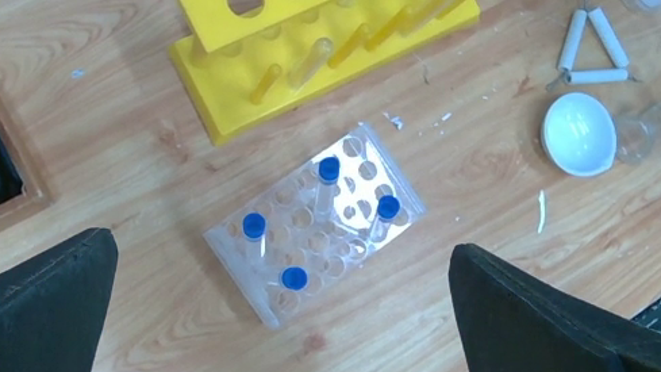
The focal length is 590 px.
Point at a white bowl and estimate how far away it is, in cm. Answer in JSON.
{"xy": [580, 140], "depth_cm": 45.5}
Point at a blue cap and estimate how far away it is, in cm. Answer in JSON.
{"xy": [294, 276], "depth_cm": 32.6}
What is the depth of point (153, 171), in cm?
39.9
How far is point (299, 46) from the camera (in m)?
0.419
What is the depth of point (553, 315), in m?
0.093
